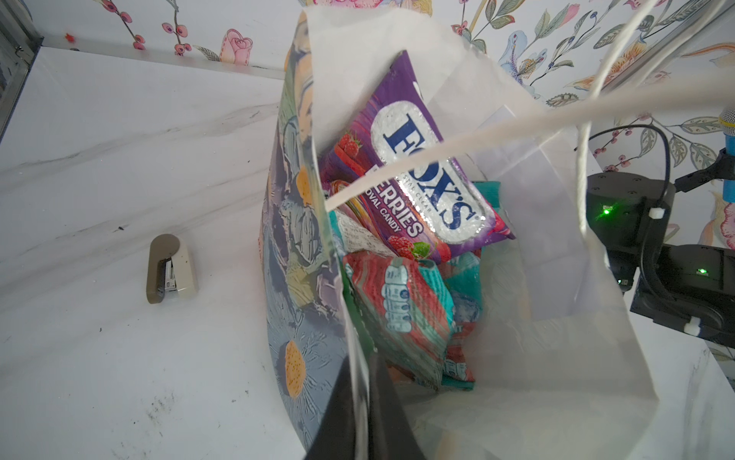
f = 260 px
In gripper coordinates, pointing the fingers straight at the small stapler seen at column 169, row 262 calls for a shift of 20.4 centimetres left and 7.0 centimetres down.
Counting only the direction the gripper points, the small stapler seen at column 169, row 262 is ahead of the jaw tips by 16.9 centimetres.
